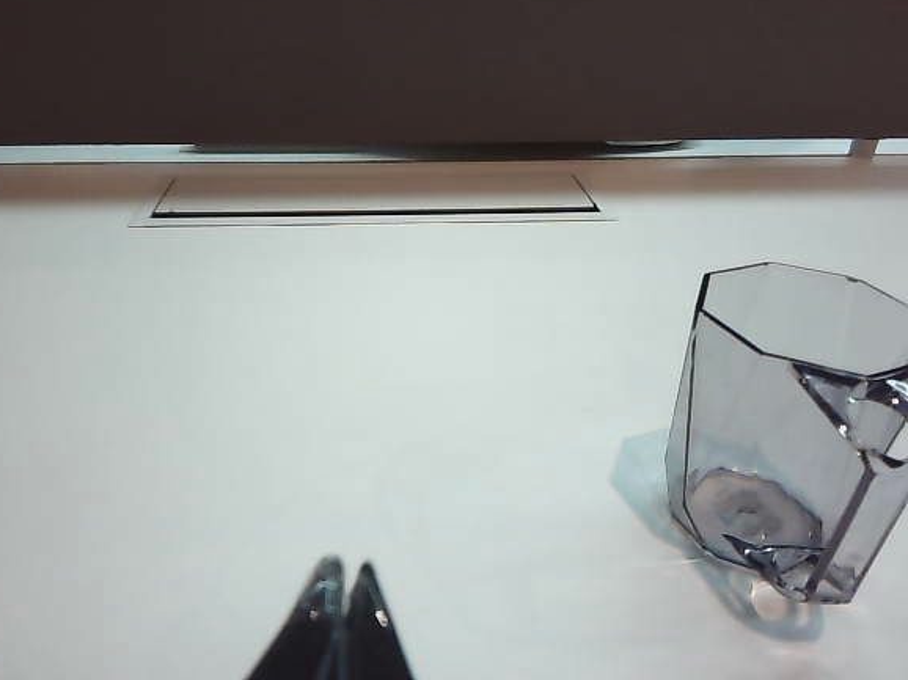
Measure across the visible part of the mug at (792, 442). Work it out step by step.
Actual size ~ 12.2 cm
Opposite edges: (765, 582), (827, 271)
Apparent size = sqrt((827 - 765)**2 + (582 - 271)**2) = 317 px
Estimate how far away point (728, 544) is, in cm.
27.7
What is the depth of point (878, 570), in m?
0.29
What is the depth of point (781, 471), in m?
0.24
